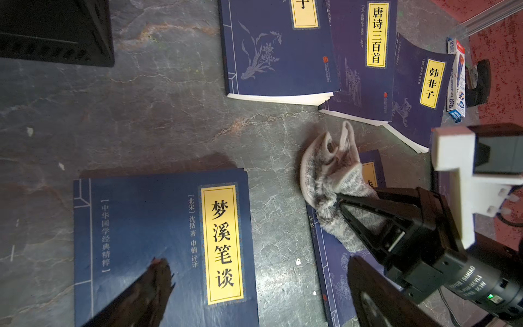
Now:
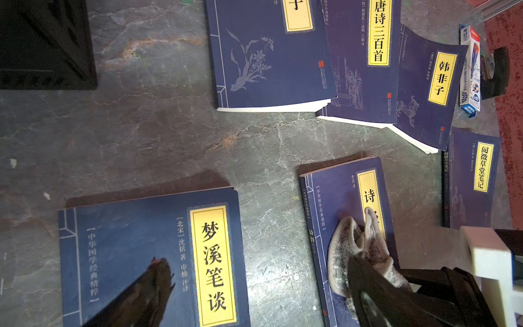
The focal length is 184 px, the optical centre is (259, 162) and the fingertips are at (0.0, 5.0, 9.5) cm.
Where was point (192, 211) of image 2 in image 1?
[203, 189]
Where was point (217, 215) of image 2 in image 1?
[227, 195]
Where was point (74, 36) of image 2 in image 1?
[98, 13]
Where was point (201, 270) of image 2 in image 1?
[210, 247]
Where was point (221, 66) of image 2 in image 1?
[233, 54]
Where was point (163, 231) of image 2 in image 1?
[174, 208]
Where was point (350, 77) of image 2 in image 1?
[350, 76]
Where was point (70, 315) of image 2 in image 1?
[81, 284]
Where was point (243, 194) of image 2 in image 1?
[249, 178]
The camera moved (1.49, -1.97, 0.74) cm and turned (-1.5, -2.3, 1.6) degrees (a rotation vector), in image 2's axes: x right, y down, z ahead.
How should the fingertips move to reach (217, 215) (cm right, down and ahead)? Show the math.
In image 1: (227, 195)
Lens distortion: small
With the camera's turn undone = (227, 195) rotated by (1.5, 2.3, -1.6) degrees = (236, 191)
Disparity in y = 191 - 215 = -24 px
Pixels from centre = 191 - 162 = 29 px
Depth = (focal length * move down - pixels from centre * move ahead) / disparity = (184 * (-1.97) - 29 * 0.74) / (-24) = (-362.48 - 21.46) / (-24) = -383.94 / (-24) = 16.0 cm
Right of the camera ~ -3.7 cm
Down from the camera ~ 4.4 cm
From the fingertips = (right, down, depth) - fingertips = (-3.7, 4.4, 16.0) - (0.0, 5.0, 9.5) = (-3.7, -0.6, 6.5) cm
Would closing now pinch that exact spot? no
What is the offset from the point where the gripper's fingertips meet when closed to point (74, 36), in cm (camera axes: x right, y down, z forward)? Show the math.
In image 1: (98, 13)
Lens distortion: small
With the camera's turn undone = (98, 13) rotated by (1.5, 2.3, -1.6) degrees = (103, 15)
Disparity in x = 103 - 74 = 29 px
Pixels from centre = 103 - 259 = -156 px
Depth = (focal length * move right - pixels from centre * move ahead) / disparity = (184 * 1.49 - (-156) * 0.74) / 29 = (274.16 - (-115.44)) / 29 = 389.6 / 29 = 13.4 cm
Right of the camera ~ -13.5 cm
Down from the camera ~ -8.6 cm
From the fingertips = (right, down, depth) - fingertips = (-13.5, -8.6, 13.4) - (0.0, 5.0, 9.5) = (-13.5, -13.6, 3.9) cm
Would closing now pinch that exact spot? no
